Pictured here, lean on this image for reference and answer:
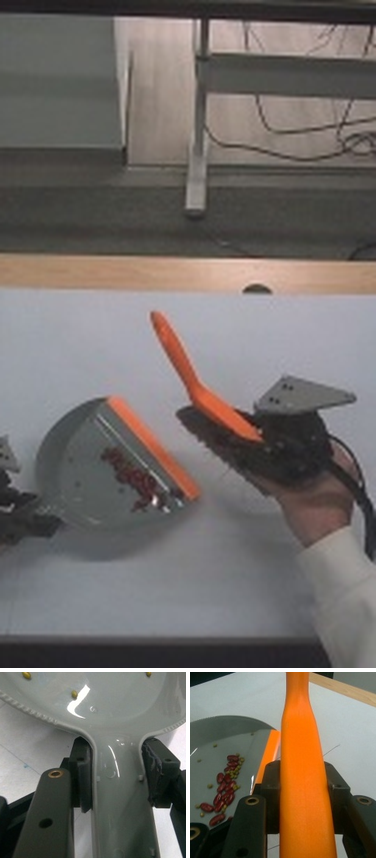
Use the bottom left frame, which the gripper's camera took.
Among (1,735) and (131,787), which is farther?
(1,735)

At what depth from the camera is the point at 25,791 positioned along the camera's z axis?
11.6 cm

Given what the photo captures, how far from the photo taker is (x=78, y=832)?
115mm

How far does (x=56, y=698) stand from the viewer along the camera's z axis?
0.113 meters

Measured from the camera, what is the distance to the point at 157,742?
9.4cm

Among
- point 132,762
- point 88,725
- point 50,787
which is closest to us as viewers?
point 50,787

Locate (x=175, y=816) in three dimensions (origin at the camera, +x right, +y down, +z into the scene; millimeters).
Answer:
(39, 24, 76)

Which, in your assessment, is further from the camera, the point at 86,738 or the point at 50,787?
the point at 86,738

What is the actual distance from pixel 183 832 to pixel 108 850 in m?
0.033

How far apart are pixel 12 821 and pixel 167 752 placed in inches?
2.94

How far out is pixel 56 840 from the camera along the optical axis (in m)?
0.047

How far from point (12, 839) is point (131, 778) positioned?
0.194 ft

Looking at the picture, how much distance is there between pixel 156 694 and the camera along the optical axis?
0.135m

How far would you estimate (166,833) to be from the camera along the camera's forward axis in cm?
12.8

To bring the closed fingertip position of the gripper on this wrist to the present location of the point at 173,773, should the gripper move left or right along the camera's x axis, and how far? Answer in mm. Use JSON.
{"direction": "right", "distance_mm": 24}

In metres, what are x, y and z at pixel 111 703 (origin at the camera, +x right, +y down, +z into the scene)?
(0.014, -0.046, 0.126)

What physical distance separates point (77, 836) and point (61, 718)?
0.259ft

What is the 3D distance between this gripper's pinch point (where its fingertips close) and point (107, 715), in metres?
0.035

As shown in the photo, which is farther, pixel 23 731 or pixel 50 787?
pixel 23 731

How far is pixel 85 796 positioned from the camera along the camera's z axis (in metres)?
0.082

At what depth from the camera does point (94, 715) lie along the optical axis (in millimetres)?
120

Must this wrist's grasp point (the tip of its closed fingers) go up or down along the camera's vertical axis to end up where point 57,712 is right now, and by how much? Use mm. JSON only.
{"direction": "up", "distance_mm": 29}

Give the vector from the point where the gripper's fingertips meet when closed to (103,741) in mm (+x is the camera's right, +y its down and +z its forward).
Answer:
(-6, -9, -9)

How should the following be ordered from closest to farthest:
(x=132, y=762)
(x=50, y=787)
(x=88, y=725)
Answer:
(x=50, y=787)
(x=132, y=762)
(x=88, y=725)

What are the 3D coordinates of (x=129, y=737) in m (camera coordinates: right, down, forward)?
(0.022, -0.016, 0.099)

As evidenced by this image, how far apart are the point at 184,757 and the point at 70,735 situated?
107 mm

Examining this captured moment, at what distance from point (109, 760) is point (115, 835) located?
38mm
